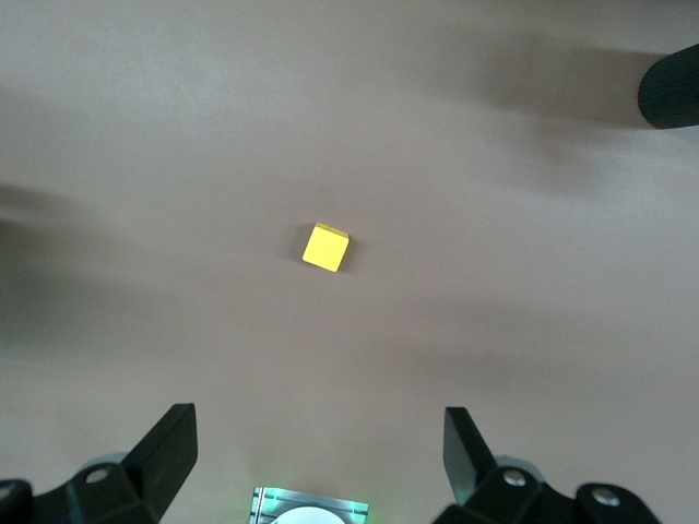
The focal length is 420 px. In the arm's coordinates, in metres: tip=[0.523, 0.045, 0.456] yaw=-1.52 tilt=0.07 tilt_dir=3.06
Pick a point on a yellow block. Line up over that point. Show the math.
Yellow block: pixel (326, 248)
Spot straight below the gripper: (343, 251)
Offset right in the picture ≈ -0.024 m
Offset up in the picture ≈ 0.004 m
Picture right, in the arm's axes = (cos(yaw), sin(yaw)) = (cos(-1.52), sin(-1.52)) = (0.051, -0.999)
Picture up, in the arm's axes = (-sin(yaw), cos(yaw)) = (0.999, 0.051)
Move = offset right × picture right + offset up × picture up = -0.024 × (0.051, -0.999) + 0.004 × (0.999, 0.051) = (0.003, 0.024) m
New position = tip + move = (0.523, 0.045) + (0.003, 0.024) = (0.526, 0.069) m
Length of the move = √(0.003² + 0.024²) = 0.024 m
Already lined up (within 0.02 m)? 0.024 ≥ 0.02, so no
